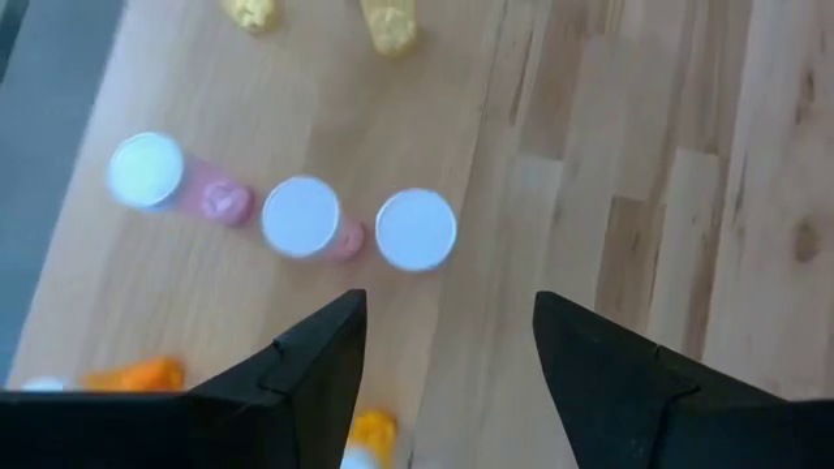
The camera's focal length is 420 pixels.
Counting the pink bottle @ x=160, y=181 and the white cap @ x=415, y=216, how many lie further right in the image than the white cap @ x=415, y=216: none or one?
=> none
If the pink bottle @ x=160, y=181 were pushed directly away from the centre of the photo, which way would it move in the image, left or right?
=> left
